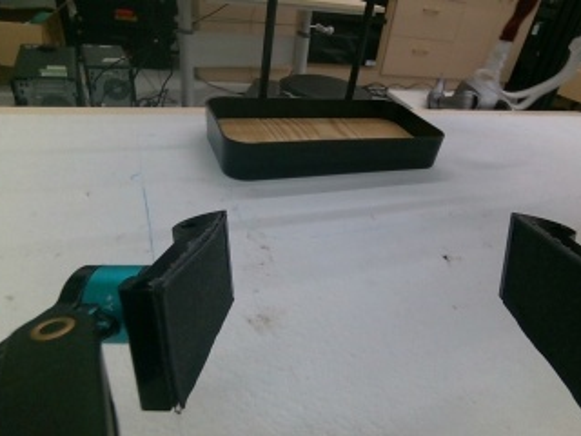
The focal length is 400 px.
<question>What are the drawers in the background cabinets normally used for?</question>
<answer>Storing things</answer>
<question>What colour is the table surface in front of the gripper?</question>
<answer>The table surface is white.</answer>
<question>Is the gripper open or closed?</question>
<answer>The gripper is open.</answer>
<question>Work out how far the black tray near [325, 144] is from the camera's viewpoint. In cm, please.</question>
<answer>roughly 30 centimeters</answer>
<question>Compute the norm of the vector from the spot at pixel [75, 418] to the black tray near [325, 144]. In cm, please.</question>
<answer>roughly 27 centimeters</answer>
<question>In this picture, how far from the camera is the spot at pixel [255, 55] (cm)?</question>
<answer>roughly 198 centimeters</answer>
